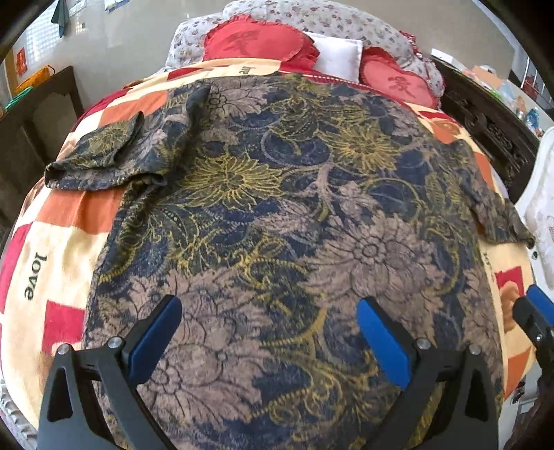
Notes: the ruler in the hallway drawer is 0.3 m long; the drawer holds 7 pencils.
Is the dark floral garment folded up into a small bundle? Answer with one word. No
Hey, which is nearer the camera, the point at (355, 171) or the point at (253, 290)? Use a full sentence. Checking the point at (355, 171) against the point at (253, 290), the one with less depth is the point at (253, 290).
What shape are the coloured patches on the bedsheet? Squares and rectangles
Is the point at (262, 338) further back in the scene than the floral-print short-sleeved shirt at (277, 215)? No
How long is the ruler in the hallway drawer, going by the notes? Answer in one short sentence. The ruler is 0.3 m long.
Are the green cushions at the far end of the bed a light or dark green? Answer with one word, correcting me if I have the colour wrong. Red
